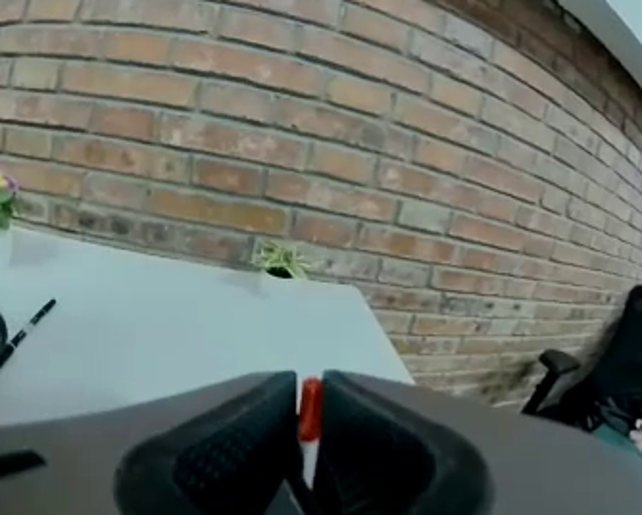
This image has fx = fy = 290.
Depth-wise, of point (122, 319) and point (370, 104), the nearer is point (122, 319).
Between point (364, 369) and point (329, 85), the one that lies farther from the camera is point (329, 85).
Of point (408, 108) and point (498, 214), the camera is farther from point (498, 214).
